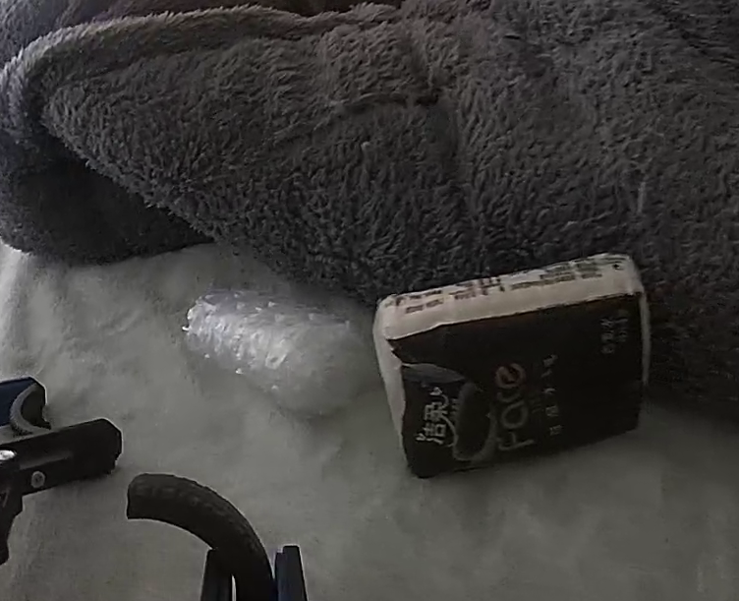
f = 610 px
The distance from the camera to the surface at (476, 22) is 0.234 m.
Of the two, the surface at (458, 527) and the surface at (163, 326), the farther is the surface at (163, 326).
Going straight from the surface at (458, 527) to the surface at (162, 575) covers 0.085 m.
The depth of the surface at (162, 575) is 0.151 m.
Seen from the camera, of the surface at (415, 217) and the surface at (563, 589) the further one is the surface at (415, 217).
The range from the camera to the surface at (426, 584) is 0.142 m.
